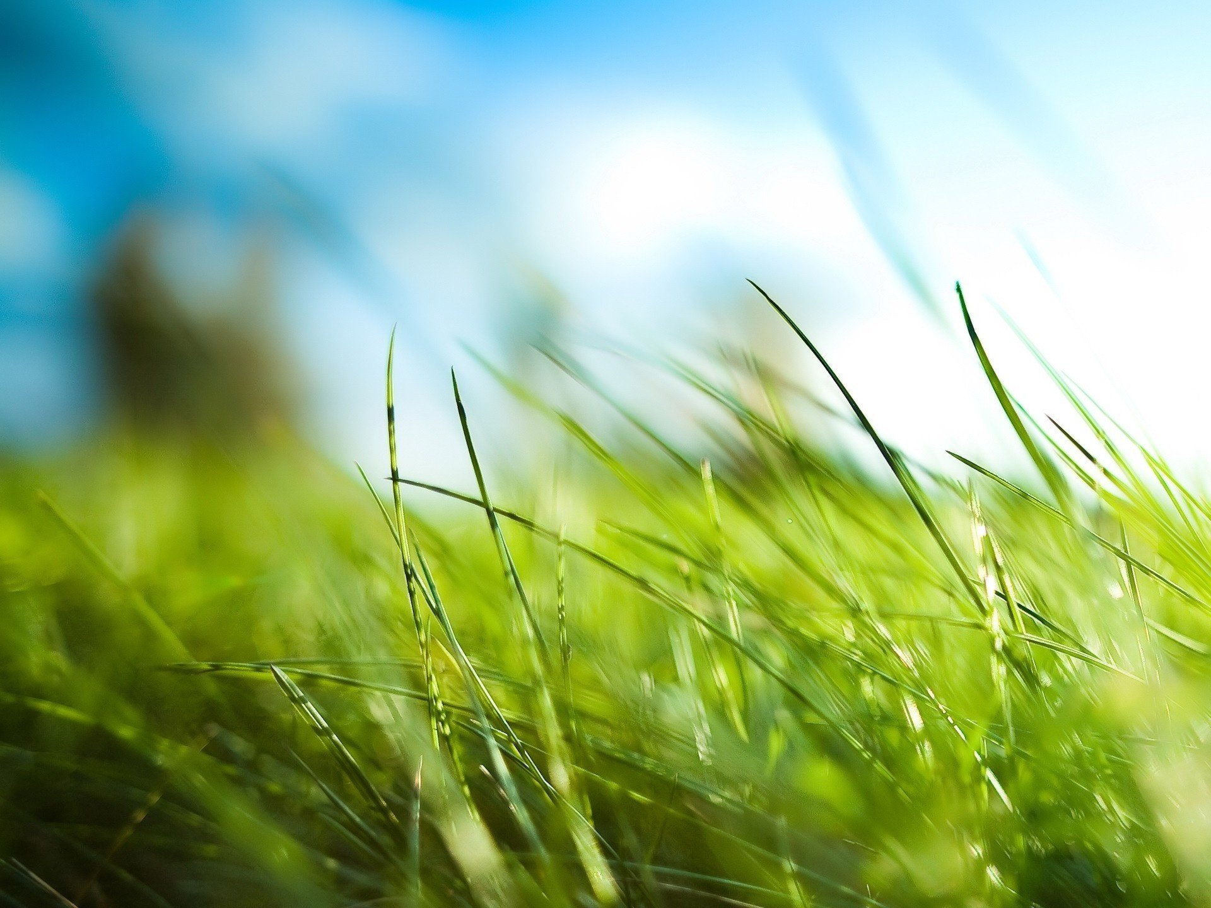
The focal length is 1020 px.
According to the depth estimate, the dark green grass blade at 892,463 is 15 cm from the camera.
